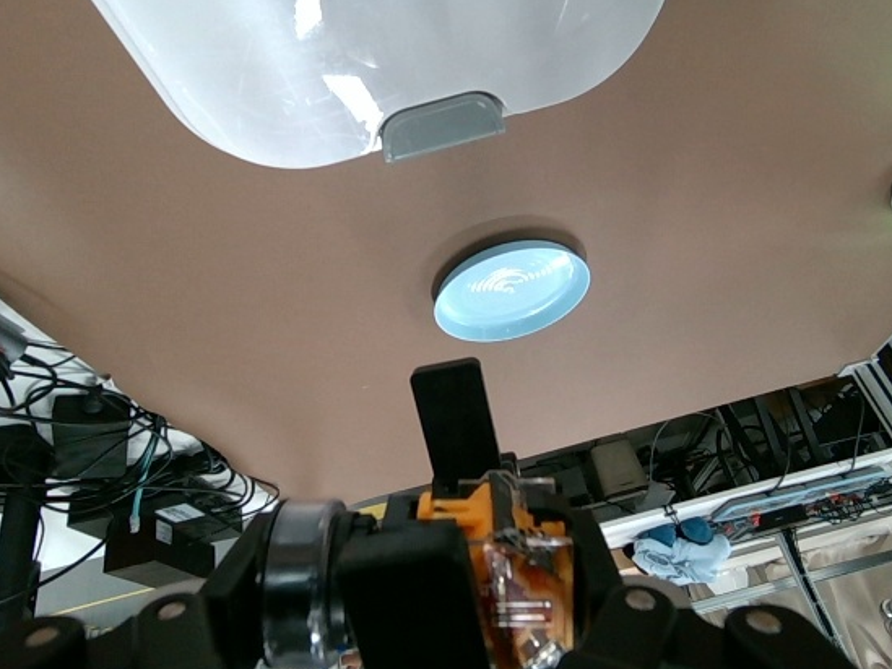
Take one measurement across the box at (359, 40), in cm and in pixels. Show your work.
True span ≈ 23.2 cm
Edges: (119, 40), (642, 40)
Span in pixels = 642 − 119 = 523 px
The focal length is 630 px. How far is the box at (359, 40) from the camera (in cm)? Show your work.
Distance from the camera = focal length × true span ÷ span in pixels = 630 × 23.2 ÷ 523 = 27.9 cm
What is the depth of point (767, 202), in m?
0.71
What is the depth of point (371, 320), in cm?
73.5
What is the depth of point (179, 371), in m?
0.74
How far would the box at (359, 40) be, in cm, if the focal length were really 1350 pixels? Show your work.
Distance from the camera = focal length × true span ÷ span in pixels = 1350 × 23.2 ÷ 523 = 59.9 cm
